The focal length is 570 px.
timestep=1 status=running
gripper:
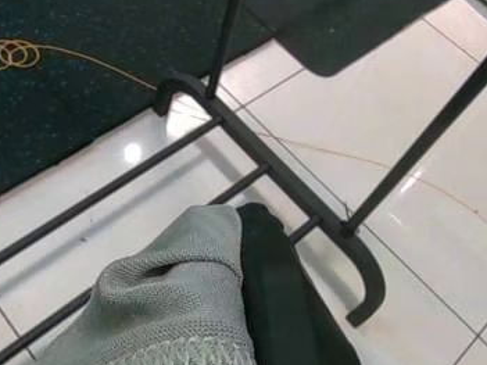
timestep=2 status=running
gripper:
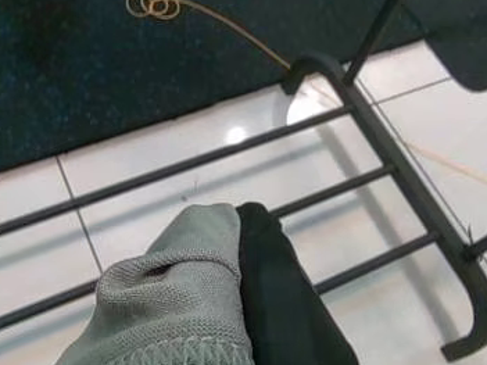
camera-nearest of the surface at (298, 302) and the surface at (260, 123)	The surface at (298, 302).
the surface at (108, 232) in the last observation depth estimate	767 mm.
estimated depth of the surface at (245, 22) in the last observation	978 mm.
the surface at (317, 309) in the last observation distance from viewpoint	78 mm.
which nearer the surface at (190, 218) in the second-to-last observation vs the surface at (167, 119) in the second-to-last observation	The surface at (190, 218) in the second-to-last observation.
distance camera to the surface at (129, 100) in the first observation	955 mm.
